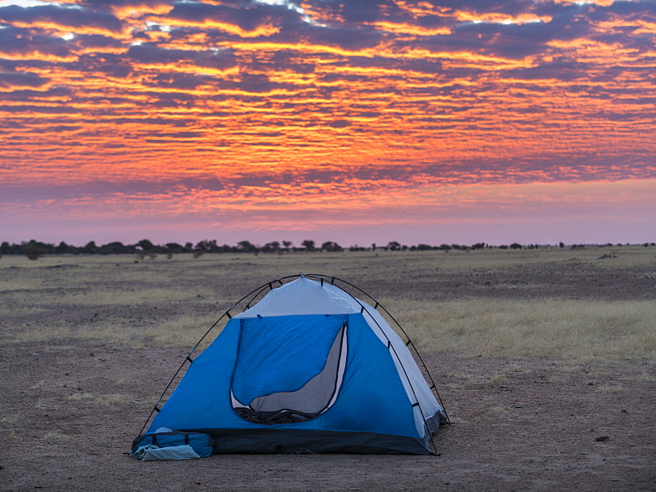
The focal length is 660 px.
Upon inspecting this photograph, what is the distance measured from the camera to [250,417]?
9.57m

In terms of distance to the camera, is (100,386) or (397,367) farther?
(100,386)

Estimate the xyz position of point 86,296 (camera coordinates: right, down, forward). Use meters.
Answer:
(-12.06, 2.52, 32.69)

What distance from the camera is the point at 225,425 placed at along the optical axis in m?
8.90

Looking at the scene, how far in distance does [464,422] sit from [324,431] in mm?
2498

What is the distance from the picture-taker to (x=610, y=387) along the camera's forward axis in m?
12.0

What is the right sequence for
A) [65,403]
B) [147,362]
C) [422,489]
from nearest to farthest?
[422,489] < [65,403] < [147,362]

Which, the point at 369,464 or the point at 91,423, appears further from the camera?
the point at 91,423

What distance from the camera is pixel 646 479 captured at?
23.5 feet

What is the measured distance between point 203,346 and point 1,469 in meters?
9.91

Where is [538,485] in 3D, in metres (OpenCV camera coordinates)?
(2.27, 2.59, 7.14)

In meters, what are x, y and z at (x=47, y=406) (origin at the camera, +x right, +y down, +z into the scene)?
(-4.87, 2.78, 11.36)

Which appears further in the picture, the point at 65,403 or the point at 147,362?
the point at 147,362

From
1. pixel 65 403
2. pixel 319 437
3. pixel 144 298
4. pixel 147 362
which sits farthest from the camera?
pixel 144 298

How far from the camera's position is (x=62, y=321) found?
23146mm

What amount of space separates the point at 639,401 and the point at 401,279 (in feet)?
96.3

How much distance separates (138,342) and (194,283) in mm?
24179

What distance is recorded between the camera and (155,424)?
29.9ft

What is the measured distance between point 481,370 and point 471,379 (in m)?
0.95

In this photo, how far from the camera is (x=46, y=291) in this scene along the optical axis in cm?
3639

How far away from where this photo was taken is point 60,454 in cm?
865

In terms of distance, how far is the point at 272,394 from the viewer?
9623 mm

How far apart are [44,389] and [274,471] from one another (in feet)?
22.3
